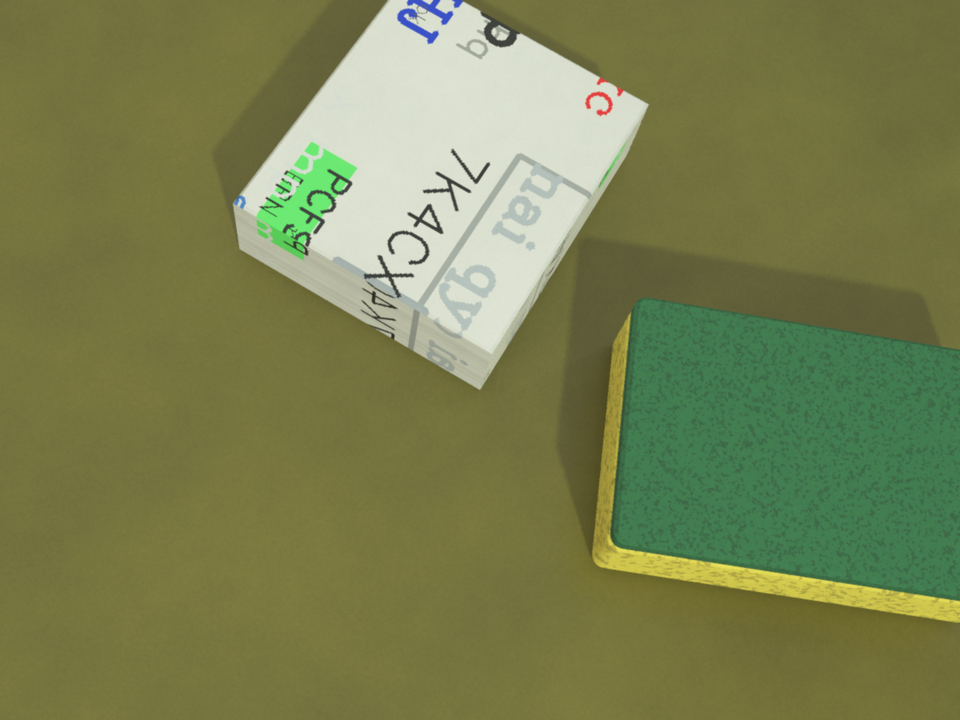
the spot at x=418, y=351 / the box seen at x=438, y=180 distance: 0.044 metres
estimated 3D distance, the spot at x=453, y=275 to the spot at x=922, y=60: 0.173 metres
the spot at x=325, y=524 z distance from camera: 0.314 metres
